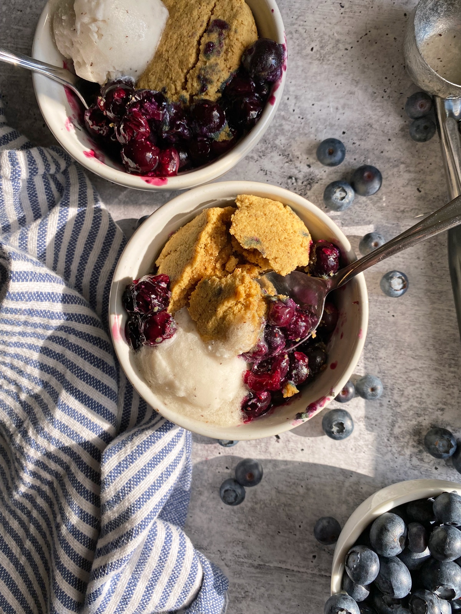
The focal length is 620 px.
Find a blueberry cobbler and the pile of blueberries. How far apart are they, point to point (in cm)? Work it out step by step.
Blueberry cobbler: at (230, 314), depth ≈ 26.2 cm
Pile of blueberries: at (178, 124), depth ≈ 27.8 cm
Gap in the image plane ≈ 8.8 cm
Depth gap = 27.8 - 26.2 = 1.6 cm
Distance = √(gap in the image plane² + depth gap²) = √(8.8² + 1.6²) = 8.9 cm
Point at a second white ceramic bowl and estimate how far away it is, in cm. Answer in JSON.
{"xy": [345, 301], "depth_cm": 29.5}
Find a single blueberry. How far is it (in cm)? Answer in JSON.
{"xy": [388, 535], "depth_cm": 29.4}
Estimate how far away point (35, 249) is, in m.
0.320
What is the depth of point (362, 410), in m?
0.340
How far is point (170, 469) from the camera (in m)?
0.318
